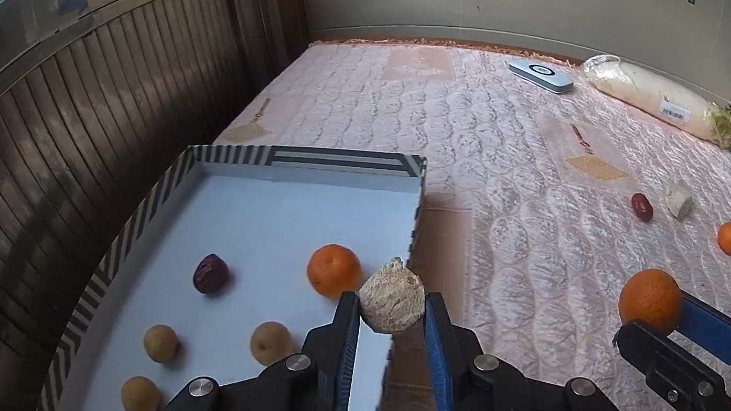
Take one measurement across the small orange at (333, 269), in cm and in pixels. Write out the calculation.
Actual size ≈ 3.1 cm
Edges: (310, 282), (357, 258)
Apparent size = √((357 - 310)² + (282 - 258)²) = 53 px
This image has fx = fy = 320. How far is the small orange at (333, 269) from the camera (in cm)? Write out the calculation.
Depth = focal length × actual size / apparent size = 320 × 3.1 / 53 = 18.7 cm
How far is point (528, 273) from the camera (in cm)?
20.2
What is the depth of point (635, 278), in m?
0.109
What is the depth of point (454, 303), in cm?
19.0
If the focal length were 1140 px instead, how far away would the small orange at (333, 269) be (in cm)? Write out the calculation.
Depth = focal length × actual size / apparent size = 1140 × 3.1 / 53 = 66.7 cm
